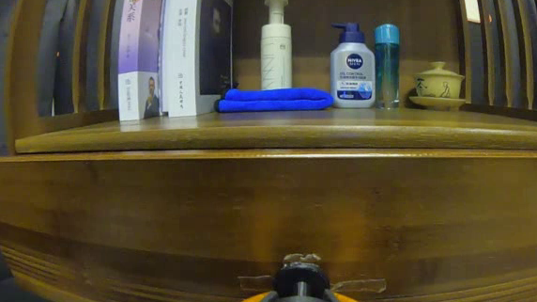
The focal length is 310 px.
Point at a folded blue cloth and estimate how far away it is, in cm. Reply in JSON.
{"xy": [274, 100], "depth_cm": 35.0}
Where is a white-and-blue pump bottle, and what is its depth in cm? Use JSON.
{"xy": [352, 71], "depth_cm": 38.4}
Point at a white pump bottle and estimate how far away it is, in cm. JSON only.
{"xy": [275, 47], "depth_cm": 38.1}
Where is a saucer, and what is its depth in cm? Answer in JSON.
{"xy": [438, 101], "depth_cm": 40.2}
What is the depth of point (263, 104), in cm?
34.3
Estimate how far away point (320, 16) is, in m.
0.456
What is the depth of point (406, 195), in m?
0.138
